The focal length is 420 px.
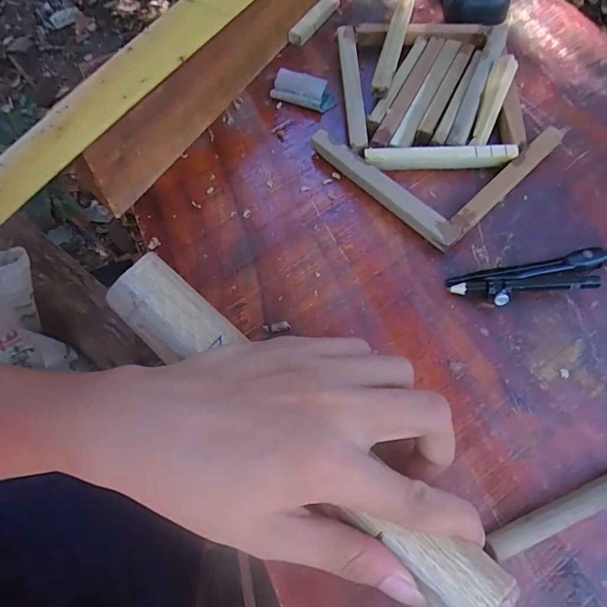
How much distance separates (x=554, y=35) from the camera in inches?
14.15

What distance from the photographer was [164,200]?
295 mm

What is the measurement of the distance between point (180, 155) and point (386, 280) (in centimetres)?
17.6

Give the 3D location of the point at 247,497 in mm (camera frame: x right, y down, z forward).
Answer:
(-22, 75, 164)

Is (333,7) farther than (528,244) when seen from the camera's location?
Yes

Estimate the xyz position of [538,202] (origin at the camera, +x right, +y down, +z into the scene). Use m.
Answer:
(0.155, -0.066, 0.279)

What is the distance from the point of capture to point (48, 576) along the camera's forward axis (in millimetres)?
372

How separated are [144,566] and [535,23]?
60.1 cm

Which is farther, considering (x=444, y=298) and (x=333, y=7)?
(x=333, y=7)

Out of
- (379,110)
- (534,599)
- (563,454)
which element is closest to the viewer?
(534,599)

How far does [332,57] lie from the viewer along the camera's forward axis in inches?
13.80

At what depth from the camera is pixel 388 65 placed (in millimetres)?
307

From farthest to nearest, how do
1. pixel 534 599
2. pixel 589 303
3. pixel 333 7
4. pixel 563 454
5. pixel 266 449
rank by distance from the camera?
pixel 333 7 > pixel 589 303 > pixel 563 454 > pixel 534 599 > pixel 266 449

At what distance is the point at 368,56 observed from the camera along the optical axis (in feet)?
1.162

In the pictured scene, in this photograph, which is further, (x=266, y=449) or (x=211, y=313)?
(x=211, y=313)

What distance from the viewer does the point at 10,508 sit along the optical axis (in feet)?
1.317

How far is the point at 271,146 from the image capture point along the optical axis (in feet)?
1.018

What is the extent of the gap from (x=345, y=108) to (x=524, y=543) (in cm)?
29.6

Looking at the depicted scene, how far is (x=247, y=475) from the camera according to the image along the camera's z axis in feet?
0.530

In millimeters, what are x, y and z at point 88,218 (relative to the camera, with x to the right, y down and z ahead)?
(-705, -277, 1387)

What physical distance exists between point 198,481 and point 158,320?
97mm

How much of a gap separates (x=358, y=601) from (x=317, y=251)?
18.7 cm

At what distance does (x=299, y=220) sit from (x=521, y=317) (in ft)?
0.491
